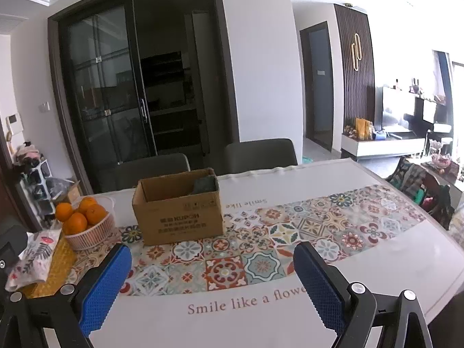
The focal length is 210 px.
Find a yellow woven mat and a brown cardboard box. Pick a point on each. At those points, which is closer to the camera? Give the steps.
Yellow woven mat: pixel (53, 271), depth ≈ 41.6 cm
Brown cardboard box: pixel (179, 218), depth ≈ 54.7 cm
Comparison: 41.6 < 54.7
Closer to the camera: yellow woven mat
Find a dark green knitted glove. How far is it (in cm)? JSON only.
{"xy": [205, 184], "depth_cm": 61.8}
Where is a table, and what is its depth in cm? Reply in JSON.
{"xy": [242, 326], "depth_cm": 34.2}
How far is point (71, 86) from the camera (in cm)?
145.3
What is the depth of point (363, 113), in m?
2.385
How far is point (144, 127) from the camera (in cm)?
171.3
